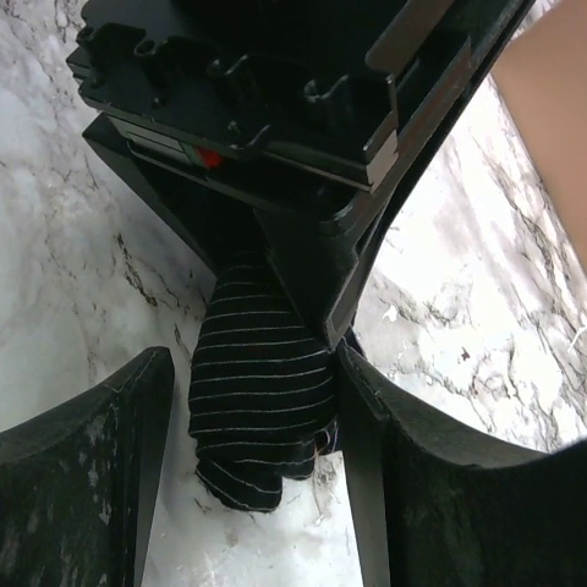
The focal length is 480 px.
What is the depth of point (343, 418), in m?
0.134
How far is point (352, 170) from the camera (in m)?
0.075
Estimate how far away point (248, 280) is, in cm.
14.6
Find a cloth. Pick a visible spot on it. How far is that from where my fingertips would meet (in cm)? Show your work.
Where the fingertips would meet: at (252, 360), depth ≈ 14.9 cm
Cloth: at (263, 391), depth ≈ 13.6 cm
Ahead = object depth - fingertip depth = 13.6 - 14.9 = -1.3 cm
Right of the fingertips ≈ 0.4 cm
Down from the fingertips ≈ 0.7 cm
Distance = √(ahead² + right² + down²) = √((-1.3)² + 0.4² + 0.7²) = 1.5 cm
